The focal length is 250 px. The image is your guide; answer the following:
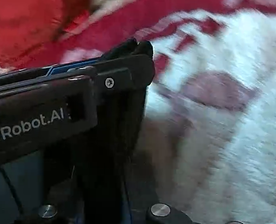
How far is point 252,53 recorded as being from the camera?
16.3 centimetres

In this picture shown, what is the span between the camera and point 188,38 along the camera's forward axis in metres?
0.20

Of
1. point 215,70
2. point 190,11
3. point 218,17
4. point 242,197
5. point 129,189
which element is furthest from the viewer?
point 190,11

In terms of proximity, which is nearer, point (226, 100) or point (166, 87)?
point (226, 100)

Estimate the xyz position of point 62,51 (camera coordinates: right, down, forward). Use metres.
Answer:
(-0.108, -0.087, 0.335)

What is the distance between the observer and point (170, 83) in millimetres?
193

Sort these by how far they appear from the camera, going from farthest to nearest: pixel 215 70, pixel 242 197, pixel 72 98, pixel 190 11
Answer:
pixel 190 11 > pixel 215 70 > pixel 242 197 > pixel 72 98

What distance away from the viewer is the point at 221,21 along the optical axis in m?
0.19

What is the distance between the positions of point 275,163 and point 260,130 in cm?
2.3

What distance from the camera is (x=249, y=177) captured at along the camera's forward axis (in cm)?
13.0

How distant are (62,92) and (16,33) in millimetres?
441

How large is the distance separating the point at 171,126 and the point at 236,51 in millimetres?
74

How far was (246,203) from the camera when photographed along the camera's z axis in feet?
0.41

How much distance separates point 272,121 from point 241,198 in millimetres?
50

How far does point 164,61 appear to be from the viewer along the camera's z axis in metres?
0.21

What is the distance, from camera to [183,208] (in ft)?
0.47

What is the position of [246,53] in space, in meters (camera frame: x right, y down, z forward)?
(0.081, -0.041, 0.166)

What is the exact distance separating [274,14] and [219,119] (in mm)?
97

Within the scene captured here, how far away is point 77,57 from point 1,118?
0.24 metres

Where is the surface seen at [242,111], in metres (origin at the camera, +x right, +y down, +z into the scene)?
(0.069, 0.000, 0.151)

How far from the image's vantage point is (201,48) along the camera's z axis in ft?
0.63

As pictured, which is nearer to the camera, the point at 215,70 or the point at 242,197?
the point at 242,197

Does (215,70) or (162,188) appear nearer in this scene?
(162,188)
